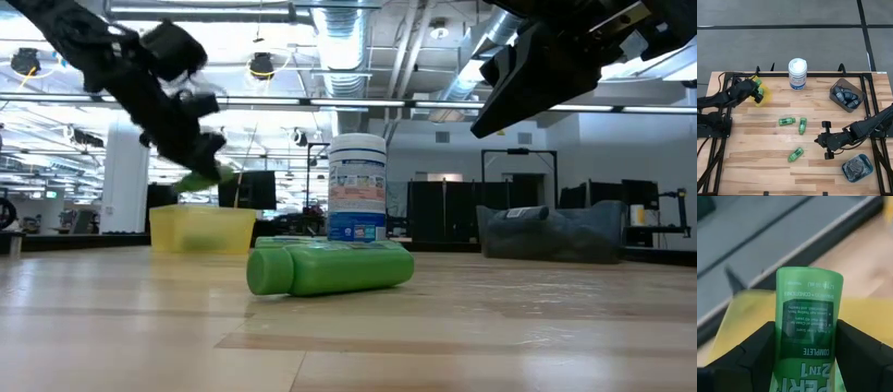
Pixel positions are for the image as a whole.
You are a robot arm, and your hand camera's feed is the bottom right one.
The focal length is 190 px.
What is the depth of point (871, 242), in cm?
28.8
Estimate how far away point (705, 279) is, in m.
1.912
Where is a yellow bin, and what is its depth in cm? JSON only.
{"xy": [892, 326], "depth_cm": 21.0}
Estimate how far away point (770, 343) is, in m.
0.083
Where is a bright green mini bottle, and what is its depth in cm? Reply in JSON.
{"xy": [808, 318], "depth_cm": 8.5}
